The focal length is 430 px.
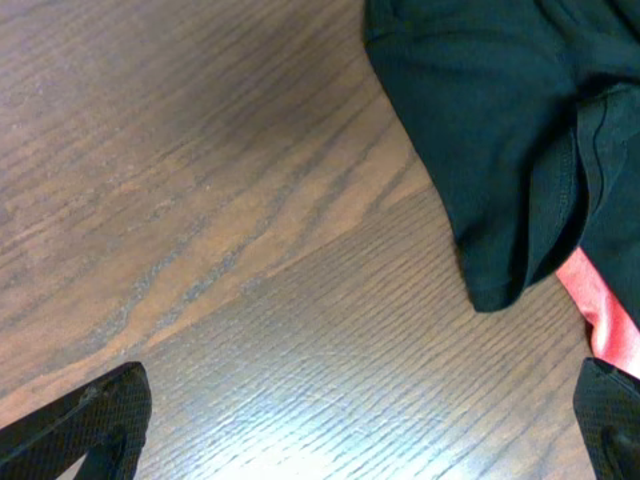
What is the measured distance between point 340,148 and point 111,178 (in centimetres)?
12.8

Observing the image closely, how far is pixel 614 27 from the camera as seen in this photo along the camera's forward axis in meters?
0.25

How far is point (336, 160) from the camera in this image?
24.9 cm

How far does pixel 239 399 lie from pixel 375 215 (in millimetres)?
126

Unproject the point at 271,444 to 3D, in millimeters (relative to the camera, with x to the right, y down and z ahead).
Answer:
(-26, 111, 237)

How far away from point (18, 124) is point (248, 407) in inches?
7.84

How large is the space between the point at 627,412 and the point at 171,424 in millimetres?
223

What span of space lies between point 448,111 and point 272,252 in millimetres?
130

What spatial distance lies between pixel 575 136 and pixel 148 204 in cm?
23.5

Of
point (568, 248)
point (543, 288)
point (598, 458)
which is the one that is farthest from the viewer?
point (543, 288)

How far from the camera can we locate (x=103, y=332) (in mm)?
242

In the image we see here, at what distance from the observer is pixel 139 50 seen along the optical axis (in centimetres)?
25.3

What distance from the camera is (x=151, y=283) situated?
0.799 ft

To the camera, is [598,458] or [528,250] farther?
[528,250]

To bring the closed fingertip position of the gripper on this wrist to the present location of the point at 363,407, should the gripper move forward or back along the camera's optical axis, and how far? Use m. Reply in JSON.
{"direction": "forward", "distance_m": 0.144}

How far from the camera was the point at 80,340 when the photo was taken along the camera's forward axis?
241 mm

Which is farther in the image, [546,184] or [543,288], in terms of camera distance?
[543,288]

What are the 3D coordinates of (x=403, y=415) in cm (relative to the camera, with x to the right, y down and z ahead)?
(4.7, 9.8, 23.8)

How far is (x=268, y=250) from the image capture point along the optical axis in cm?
24.5

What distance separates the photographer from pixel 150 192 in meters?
0.25

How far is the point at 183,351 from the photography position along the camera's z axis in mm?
241

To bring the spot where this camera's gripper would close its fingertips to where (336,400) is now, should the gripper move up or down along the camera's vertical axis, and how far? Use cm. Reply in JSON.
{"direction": "down", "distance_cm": 5.4}

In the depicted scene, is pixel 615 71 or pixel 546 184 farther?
pixel 615 71

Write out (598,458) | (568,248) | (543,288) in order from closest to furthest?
(598,458)
(568,248)
(543,288)

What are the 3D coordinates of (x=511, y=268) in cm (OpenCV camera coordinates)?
(10.7, 1.6, 23.2)

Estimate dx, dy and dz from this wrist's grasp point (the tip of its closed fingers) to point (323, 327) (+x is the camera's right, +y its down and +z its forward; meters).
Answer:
(-0.006, 0.014, 0.147)

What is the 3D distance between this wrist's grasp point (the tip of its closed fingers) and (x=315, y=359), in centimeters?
15.0
